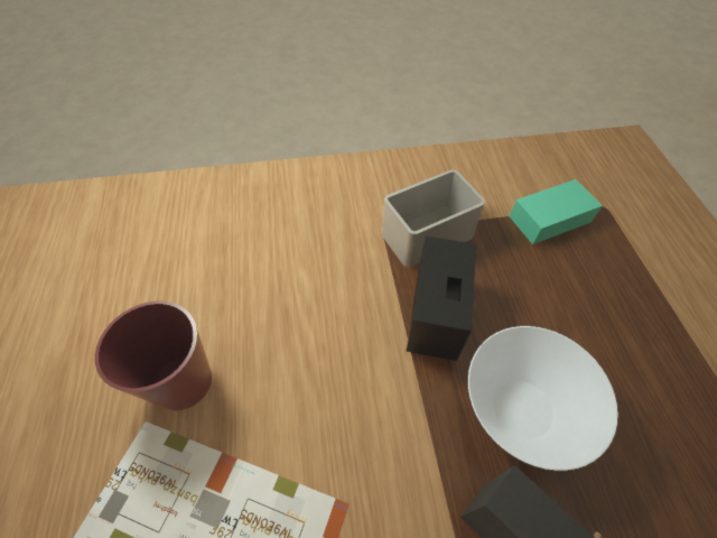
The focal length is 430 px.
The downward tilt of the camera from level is 56°.
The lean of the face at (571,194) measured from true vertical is 90°.
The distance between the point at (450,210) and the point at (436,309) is 7.9 in.
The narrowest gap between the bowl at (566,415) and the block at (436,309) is 0.5 in.
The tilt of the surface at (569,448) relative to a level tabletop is 55°.
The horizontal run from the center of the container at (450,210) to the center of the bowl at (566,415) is 9.1 in.
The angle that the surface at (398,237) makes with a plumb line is 0°.
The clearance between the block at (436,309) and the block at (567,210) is 4.3 in.
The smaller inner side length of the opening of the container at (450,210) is 2.3 in.
